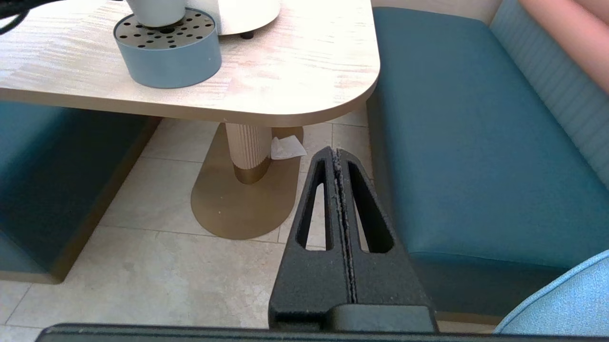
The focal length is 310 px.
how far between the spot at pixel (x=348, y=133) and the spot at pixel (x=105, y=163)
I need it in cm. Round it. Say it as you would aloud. Ninety-six centimetres.
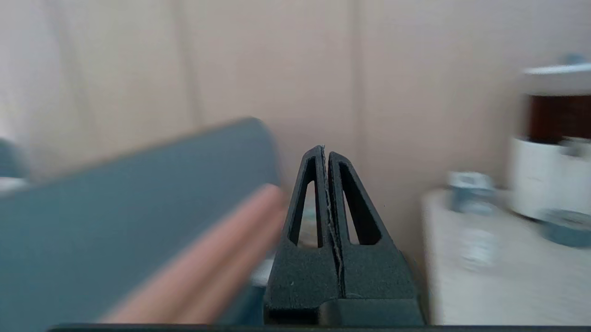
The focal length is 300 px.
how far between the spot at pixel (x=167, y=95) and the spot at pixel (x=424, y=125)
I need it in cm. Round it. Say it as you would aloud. One hundred eleven centimetres.
